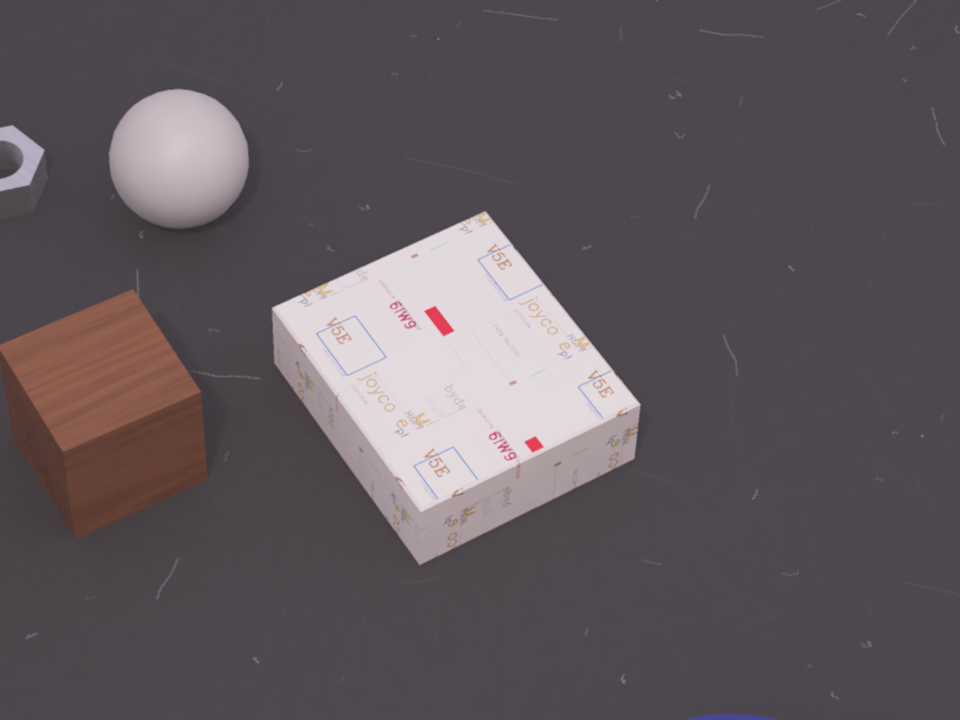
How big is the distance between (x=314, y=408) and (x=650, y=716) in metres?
0.139

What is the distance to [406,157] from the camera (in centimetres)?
96.3

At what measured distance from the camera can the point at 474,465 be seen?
0.854 metres

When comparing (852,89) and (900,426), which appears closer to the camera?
(900,426)

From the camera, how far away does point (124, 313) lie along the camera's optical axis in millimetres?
866

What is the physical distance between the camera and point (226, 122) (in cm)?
92.1

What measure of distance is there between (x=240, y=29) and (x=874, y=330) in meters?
0.234

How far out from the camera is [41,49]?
38.87 inches

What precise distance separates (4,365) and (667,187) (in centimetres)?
22.5

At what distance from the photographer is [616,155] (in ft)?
3.167

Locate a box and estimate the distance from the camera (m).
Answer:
(454, 386), 0.871 m

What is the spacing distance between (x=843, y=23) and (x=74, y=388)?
306 mm

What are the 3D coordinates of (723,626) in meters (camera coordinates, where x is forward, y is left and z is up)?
(0.857, -0.069, -0.076)

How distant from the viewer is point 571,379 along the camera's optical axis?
34.41 inches

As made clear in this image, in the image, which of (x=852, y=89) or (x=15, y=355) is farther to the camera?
(x=852, y=89)

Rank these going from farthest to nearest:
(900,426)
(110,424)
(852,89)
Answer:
(852,89) → (900,426) → (110,424)

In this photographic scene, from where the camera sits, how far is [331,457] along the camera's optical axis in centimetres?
89.0

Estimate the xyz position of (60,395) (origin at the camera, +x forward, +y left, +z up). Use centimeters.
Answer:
(84.7, 11.8, -1.0)
